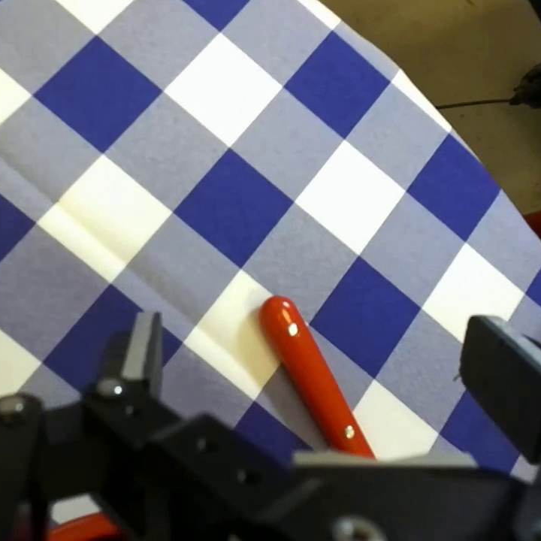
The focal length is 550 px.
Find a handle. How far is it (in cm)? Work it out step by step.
Pixel: (281, 320)
Endpoints: (298, 391), (331, 372)
Size in the image = sqrt((331 - 298)**2 + (391 - 372)**2) = 38 px
Physical size ~ 1.7 cm
Depth = focal length * physical size / size in the image = 550 * 1.7 / 38 = 24.6 cm
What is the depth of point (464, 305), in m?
0.276
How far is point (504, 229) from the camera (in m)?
0.289
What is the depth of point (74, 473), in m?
0.111
